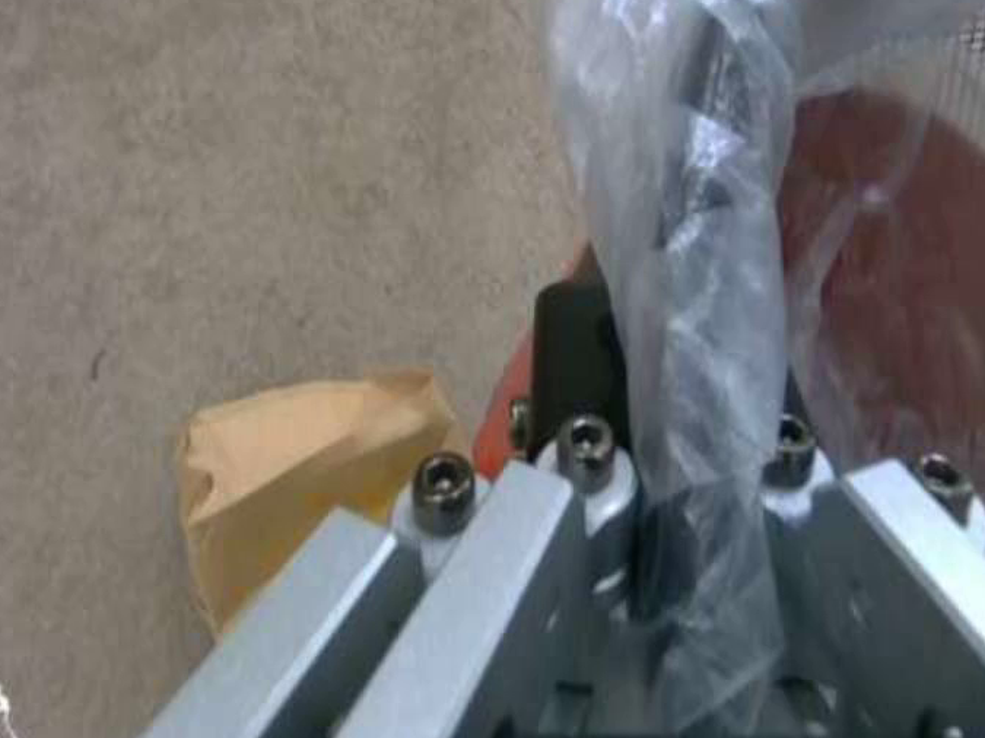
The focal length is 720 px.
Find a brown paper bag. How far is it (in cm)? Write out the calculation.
Location: (275, 458)
Edges: (186, 538), (430, 373)
Size in pixels = sqrt((430 - 186)^2 + (538 - 373)^2) = 295 px
True size ≈ 15.9 cm
Depth = focal length * true size / size in pixels = 720 * 15.9 / 295 = 38.8 cm
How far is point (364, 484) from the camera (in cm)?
37.9
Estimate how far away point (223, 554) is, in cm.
34.9
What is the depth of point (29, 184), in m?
0.439
